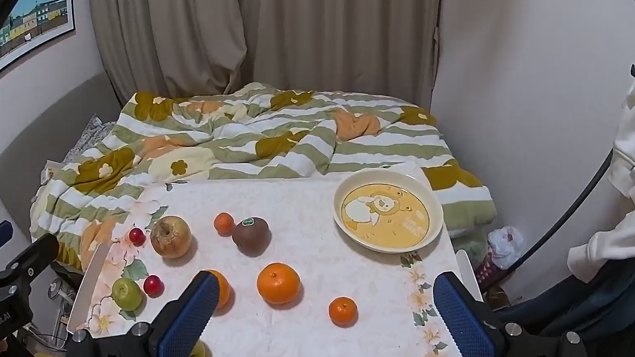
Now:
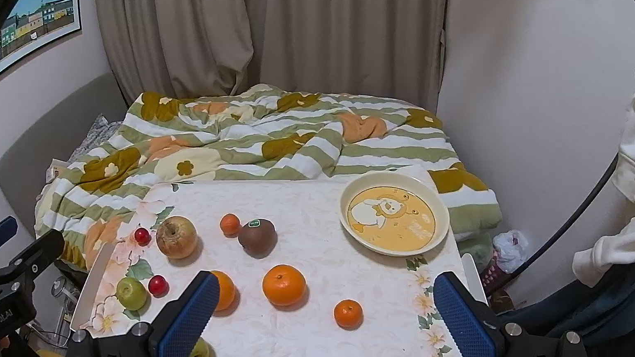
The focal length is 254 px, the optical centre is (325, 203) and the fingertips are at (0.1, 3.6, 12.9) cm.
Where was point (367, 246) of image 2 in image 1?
[361, 244]
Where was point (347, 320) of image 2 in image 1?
[342, 318]
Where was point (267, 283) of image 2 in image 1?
[262, 282]
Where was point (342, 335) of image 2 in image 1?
[338, 332]
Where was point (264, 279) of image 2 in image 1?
[259, 278]
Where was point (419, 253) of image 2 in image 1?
[414, 249]
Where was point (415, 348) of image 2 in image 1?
[411, 345]
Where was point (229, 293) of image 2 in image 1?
[225, 292]
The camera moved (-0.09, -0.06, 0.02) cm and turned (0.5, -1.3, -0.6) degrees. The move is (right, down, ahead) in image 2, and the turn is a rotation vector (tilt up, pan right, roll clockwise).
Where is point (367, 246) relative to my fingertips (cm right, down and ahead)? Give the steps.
Match in image 1: (361, 244)
Lens distortion: small
Without the rotation = (361, 244) rotated by (-0.5, 1.3, 0.6) degrees = (367, 247)
Disparity in y = 247 - 246 = 1 px, too small to triangulate
Depth ≈ 37.1 cm
Right of the camera ≈ 6.2 cm
Down from the camera ≈ 6.5 cm
Offset = (right, down, depth) - fingertips = (6.2, 6.5, 37.1) - (0.1, 3.6, 12.9) = (6.1, 2.9, 24.2) cm
Between the fingers? no
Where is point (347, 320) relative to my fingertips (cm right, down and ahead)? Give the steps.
Match in image 1: (342, 318)
Lens distortion: small
Without the rotation = (342, 318) rotated by (-0.5, 1.3, 0.6) degrees = (347, 321)
Disparity in y = 321 - 320 = 1 px, too small to triangulate
Depth ≈ 29.7 cm
Right of the camera ≈ 2.7 cm
Down from the camera ≈ 14.9 cm
Offset = (right, down, depth) - fingertips = (2.7, 14.9, 29.7) - (0.1, 3.6, 12.9) = (2.6, 11.3, 16.8) cm
Between the fingers? no
